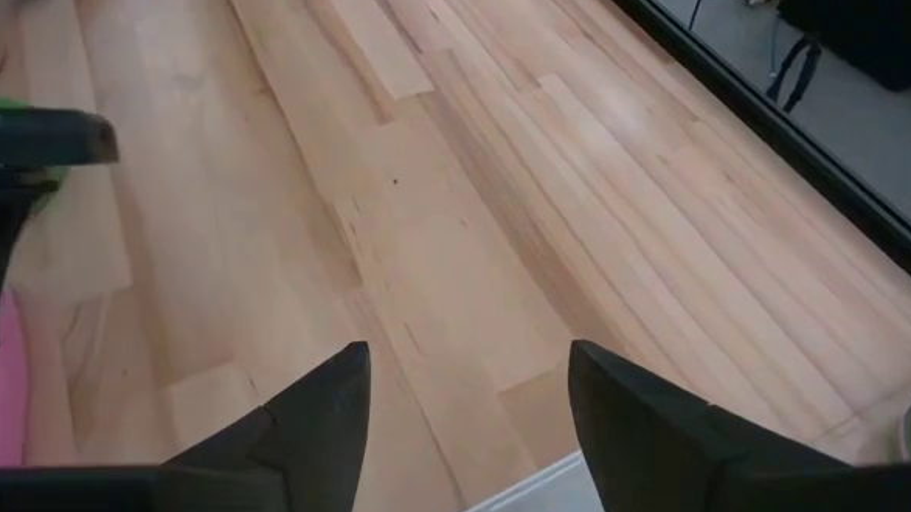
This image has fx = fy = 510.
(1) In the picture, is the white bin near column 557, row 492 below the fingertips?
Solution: yes
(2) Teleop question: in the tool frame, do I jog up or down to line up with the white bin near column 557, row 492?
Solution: down
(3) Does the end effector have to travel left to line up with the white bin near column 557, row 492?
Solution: no
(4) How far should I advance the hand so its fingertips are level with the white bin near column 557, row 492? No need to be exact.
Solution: 0.09 metres
